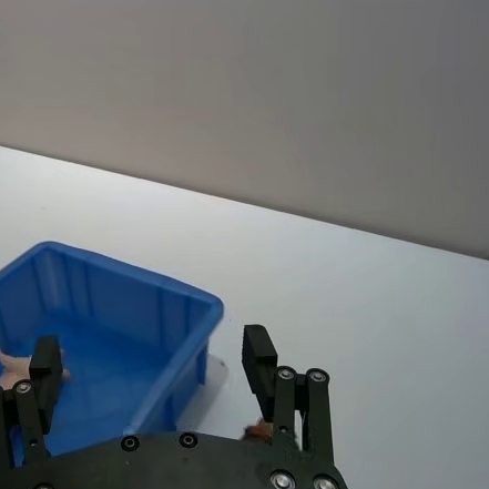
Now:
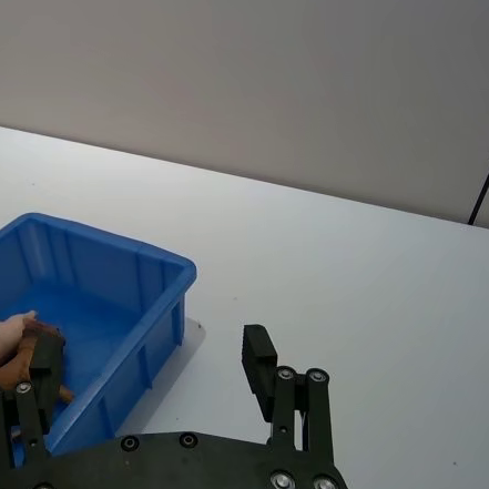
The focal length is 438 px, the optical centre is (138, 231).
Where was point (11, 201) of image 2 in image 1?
[23, 226]
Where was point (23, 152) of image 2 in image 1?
[36, 176]
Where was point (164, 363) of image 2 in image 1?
[188, 405]
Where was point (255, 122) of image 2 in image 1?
[275, 152]
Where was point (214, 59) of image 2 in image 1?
[234, 88]
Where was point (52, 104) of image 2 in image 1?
[66, 129]
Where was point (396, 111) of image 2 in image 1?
[422, 144]
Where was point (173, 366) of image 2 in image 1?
[197, 409]
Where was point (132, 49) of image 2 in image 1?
[150, 76]
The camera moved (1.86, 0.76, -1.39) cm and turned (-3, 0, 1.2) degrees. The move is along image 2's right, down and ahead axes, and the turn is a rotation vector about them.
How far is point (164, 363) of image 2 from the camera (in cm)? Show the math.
In image 1: (188, 405)
Lens distortion: small
Without the rotation = (188, 405) rotated by (3, 0, -1.2) degrees = (190, 378)
Shift in x = 190 - 164 = 26 px
Pixels from centre = 190 - 138 = 52 px
Depth = (focal length * move right - pixels from centre * move ahead) / shift = (438 * 1.86 - 52 * (-1.39)) / 26 = (814.68 - (-72.28)) / 26 = 886.96 / 26 = 34.1 cm
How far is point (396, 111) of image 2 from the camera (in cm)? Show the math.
In image 1: (422, 144)
Lens distortion: small
Without the rotation = (422, 144) rotated by (3, 0, -1.2) degrees = (423, 114)
Shift in x = 423 - 396 = 27 px
Pixels from centre = 423 - 138 = 285 px
Depth = (focal length * move right - pixels from centre * move ahead) / shift = (438 * 1.86 - 285 * (-1.39)) / 27 = (814.68 - (-396.15)) / 27 = 1210.83 / 27 = 44.8 cm
